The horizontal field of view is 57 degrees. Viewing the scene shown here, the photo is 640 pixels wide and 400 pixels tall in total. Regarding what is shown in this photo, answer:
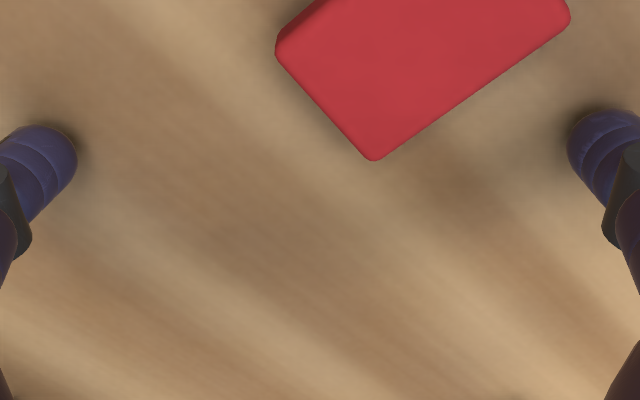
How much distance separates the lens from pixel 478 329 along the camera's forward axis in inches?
6.82

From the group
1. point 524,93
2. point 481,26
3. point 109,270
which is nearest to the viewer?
point 481,26

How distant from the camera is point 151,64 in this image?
13.0cm

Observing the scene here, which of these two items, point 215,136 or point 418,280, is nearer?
point 215,136

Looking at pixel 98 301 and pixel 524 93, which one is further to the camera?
pixel 98 301

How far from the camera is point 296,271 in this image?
16.2cm

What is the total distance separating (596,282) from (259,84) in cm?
10.8

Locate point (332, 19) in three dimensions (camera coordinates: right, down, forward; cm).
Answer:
(0.2, -3.4, 11.1)

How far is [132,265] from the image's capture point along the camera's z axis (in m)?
0.161

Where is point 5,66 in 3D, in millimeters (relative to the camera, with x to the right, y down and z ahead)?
(-70, -30, 131)

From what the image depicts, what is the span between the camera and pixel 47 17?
125mm

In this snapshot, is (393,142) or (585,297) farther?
(585,297)

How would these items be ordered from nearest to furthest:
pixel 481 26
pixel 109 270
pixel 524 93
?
pixel 481 26, pixel 524 93, pixel 109 270

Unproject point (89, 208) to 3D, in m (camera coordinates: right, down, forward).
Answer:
(-0.059, 0.002, 0.151)

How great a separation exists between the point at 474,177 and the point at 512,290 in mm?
40

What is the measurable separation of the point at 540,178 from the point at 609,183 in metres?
0.029

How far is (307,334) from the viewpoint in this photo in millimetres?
175

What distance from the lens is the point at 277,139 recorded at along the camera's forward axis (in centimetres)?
14.0

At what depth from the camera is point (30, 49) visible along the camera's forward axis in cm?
12.8

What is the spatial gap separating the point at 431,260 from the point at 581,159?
0.160 feet

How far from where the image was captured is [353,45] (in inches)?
4.47

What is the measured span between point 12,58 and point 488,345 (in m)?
0.148

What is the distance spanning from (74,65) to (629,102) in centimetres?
12.6
